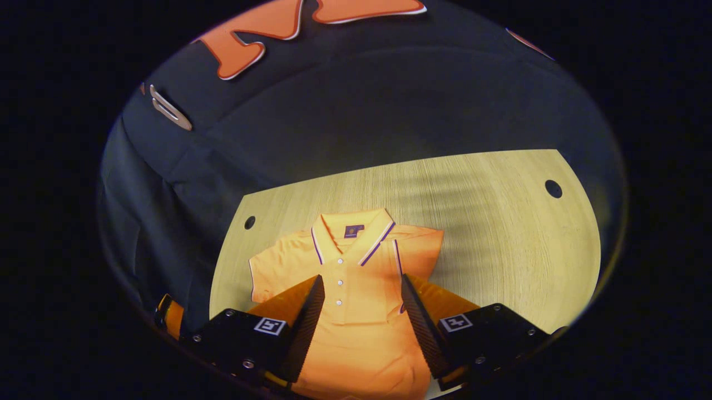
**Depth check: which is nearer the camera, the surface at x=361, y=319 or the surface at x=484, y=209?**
the surface at x=361, y=319

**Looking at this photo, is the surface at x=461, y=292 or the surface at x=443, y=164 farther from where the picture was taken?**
the surface at x=443, y=164

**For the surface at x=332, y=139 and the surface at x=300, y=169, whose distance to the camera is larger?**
the surface at x=300, y=169

